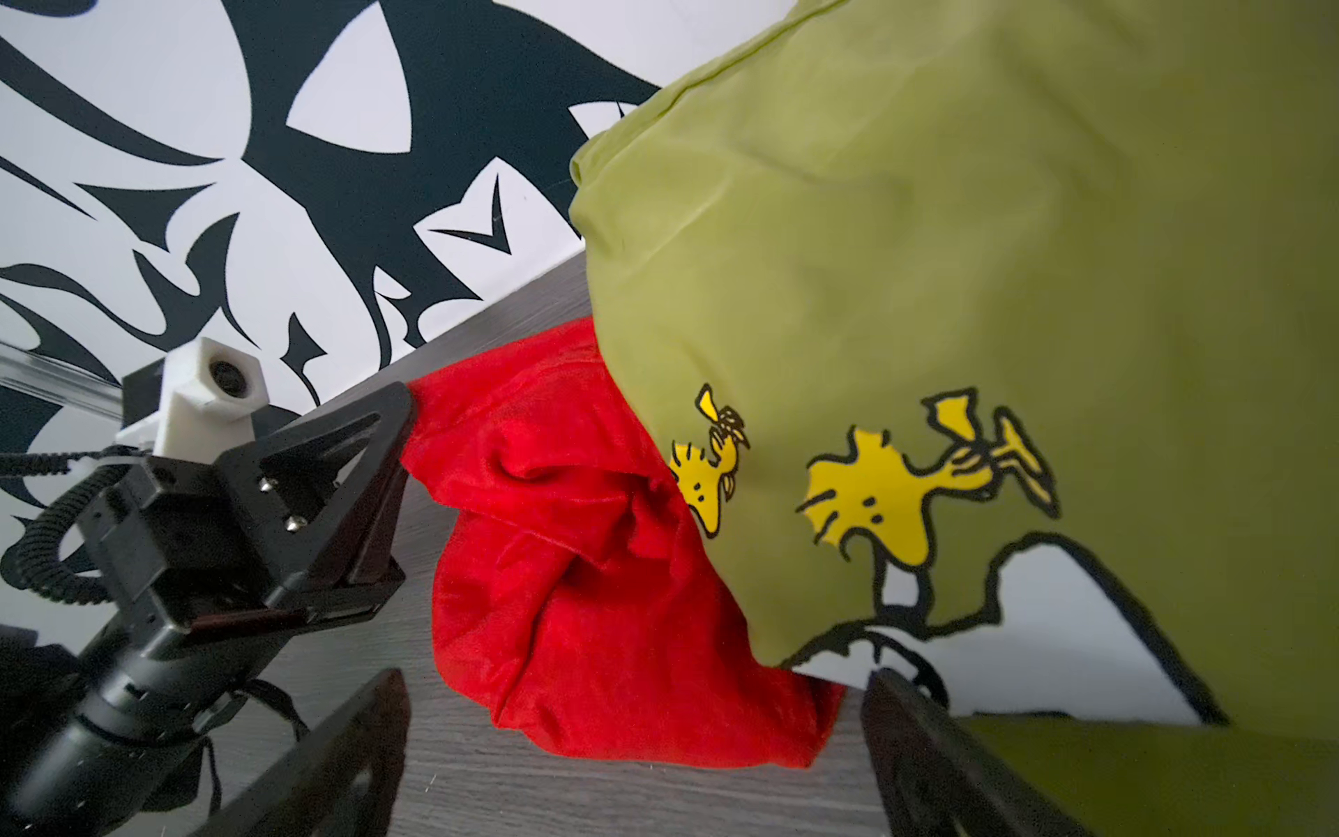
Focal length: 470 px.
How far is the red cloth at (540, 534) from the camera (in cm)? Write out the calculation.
Actual size: about 17.9 cm
Edges: (431, 374), (699, 767)
Size in pixels = sqrt((699 - 431)^2 + (767 - 374)^2) = 476 px
Distance = focal length * actual size / size in pixels = 470 * 17.9 / 476 = 17.7 cm
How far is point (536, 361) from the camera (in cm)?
21.5
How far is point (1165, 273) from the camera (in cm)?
10.0
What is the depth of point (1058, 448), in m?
0.09
